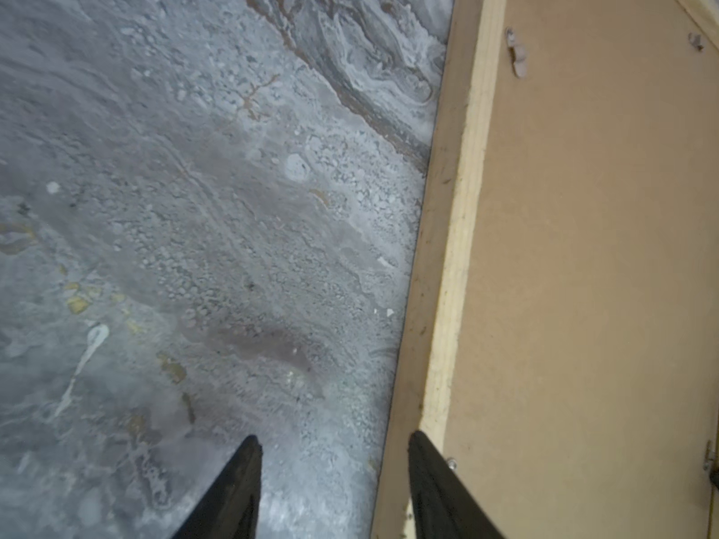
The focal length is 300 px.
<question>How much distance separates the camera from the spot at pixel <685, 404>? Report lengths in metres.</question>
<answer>0.237</answer>
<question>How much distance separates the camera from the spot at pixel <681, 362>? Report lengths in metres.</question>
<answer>0.236</answer>
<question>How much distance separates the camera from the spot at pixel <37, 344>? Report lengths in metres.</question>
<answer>0.081</answer>
